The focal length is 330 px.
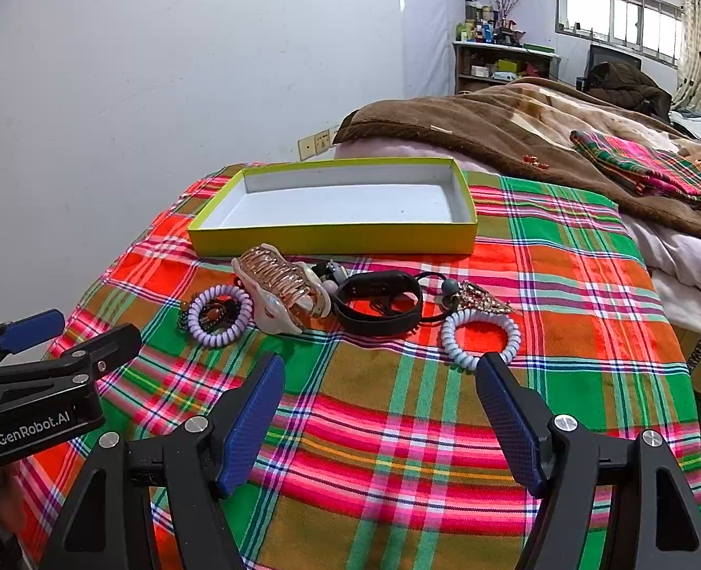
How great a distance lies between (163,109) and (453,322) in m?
1.00

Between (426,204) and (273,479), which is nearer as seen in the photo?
(273,479)

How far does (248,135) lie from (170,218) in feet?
2.61

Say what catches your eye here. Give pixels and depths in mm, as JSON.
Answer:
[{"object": "brown blanket", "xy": [514, 129], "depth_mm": 572}, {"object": "plaid cloth", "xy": [397, 449], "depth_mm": 162}]

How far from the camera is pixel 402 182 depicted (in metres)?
0.39

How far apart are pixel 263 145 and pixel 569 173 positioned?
40.00 inches

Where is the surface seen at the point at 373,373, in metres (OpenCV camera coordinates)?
(0.014, 0.055, 0.199)

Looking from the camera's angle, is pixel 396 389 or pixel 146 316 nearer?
pixel 396 389

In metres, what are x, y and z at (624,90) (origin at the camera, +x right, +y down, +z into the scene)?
(1.720, -1.242, 1.242)

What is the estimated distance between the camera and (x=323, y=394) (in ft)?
0.61

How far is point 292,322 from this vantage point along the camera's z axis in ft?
0.65

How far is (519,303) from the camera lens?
228 millimetres

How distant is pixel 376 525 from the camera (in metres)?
0.13

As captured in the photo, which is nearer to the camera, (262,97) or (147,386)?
(147,386)

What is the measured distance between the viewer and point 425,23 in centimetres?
146.3

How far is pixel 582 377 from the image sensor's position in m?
0.17

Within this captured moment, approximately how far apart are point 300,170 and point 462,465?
36.9cm

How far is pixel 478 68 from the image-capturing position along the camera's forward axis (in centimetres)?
182.8
